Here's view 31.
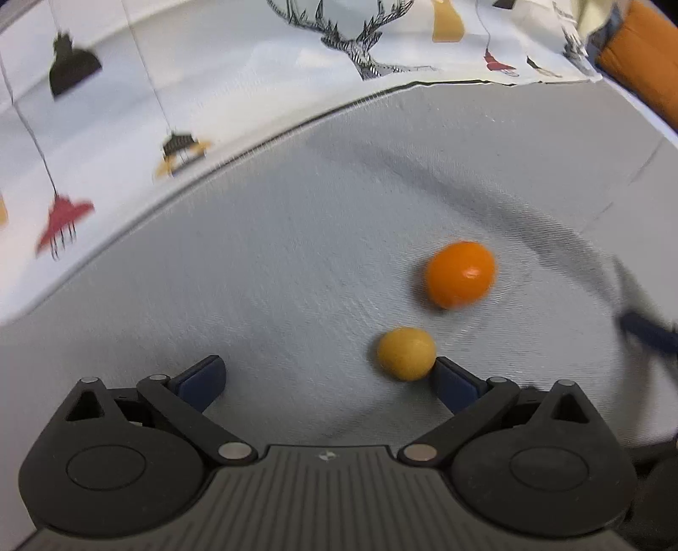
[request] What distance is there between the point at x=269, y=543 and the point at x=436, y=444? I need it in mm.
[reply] 43 millimeters
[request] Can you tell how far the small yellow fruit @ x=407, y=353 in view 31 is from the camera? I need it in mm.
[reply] 136 millimeters
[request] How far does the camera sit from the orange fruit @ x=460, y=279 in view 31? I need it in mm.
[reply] 144 millimeters
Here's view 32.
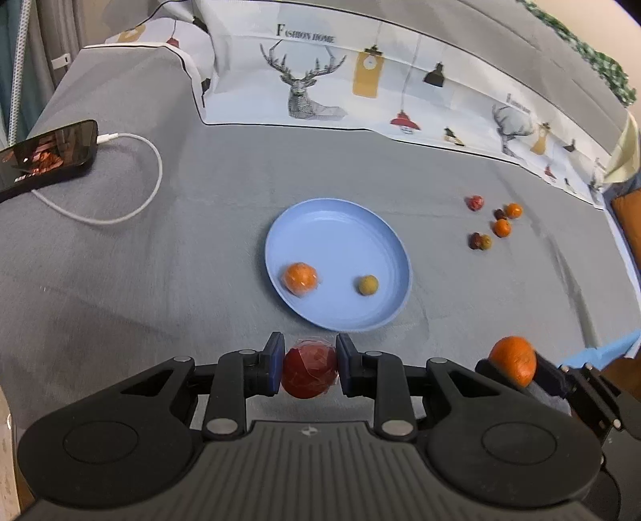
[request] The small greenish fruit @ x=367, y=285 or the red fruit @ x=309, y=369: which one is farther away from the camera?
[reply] The small greenish fruit
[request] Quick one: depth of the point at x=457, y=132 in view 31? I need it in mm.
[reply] 229 millimeters
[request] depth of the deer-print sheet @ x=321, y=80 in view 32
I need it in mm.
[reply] 567 millimeters
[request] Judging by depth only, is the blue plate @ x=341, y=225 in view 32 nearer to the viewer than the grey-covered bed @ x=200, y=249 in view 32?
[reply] Nope
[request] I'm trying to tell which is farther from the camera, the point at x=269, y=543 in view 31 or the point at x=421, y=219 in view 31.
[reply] The point at x=421, y=219 in view 31
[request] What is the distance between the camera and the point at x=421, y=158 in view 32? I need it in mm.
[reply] 574 millimeters
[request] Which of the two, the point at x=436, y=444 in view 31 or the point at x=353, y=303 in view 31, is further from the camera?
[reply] The point at x=353, y=303 in view 31
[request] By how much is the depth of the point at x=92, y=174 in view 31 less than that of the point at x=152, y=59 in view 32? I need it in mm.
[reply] 87 millimeters
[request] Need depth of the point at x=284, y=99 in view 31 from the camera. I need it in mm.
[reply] 262 millimeters
